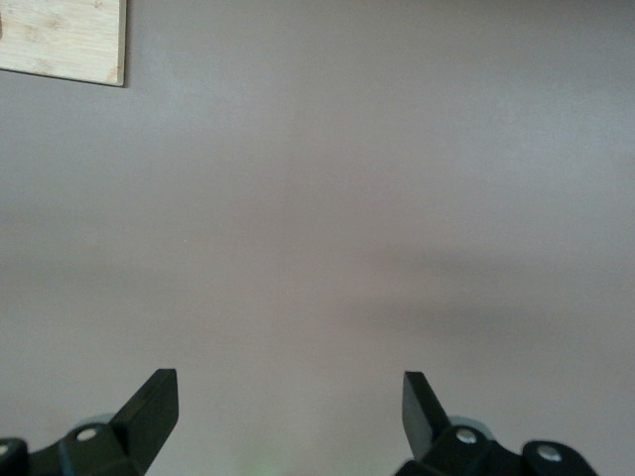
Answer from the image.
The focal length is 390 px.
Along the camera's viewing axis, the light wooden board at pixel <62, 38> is 50cm out.
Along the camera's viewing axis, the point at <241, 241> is 56cm out.
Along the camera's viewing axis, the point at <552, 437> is 62cm out.
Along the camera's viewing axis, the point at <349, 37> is 50cm out.
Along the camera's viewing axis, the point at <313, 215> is 55cm out.
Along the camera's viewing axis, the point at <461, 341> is 59cm out.
